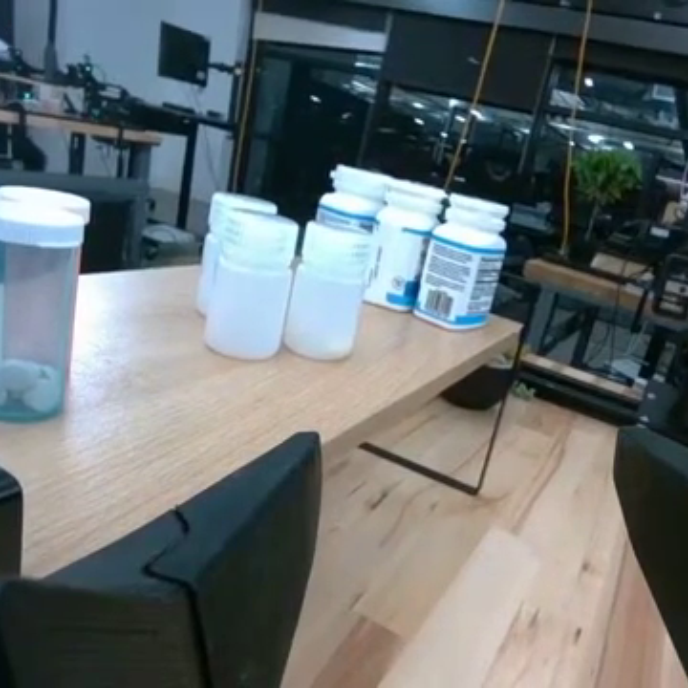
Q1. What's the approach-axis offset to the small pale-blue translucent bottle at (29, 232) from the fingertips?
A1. 67 mm

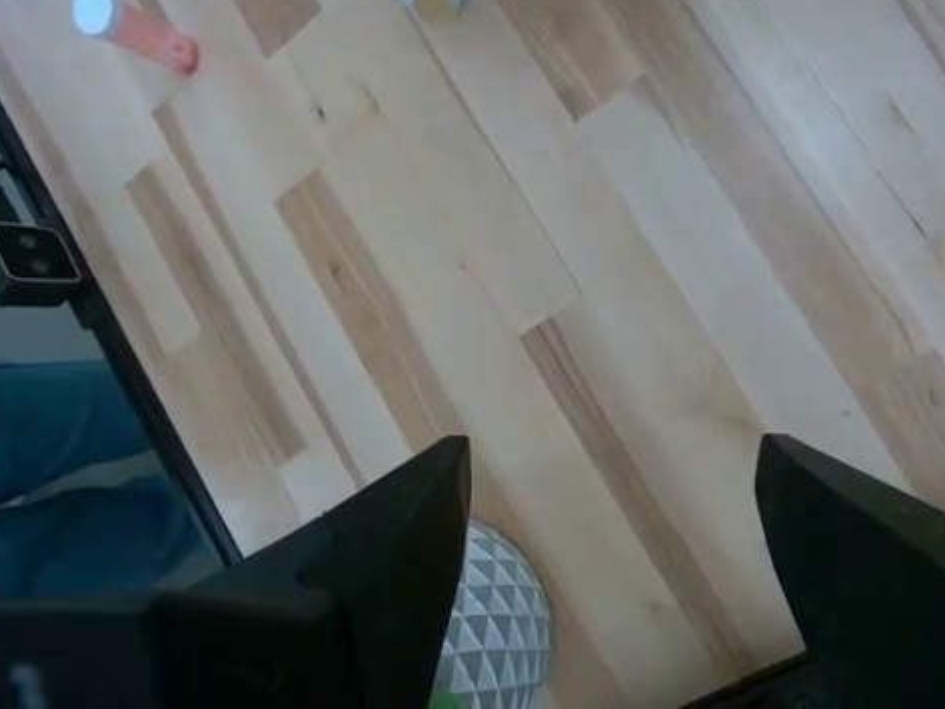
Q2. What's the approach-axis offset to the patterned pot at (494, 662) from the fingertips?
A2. 117 mm

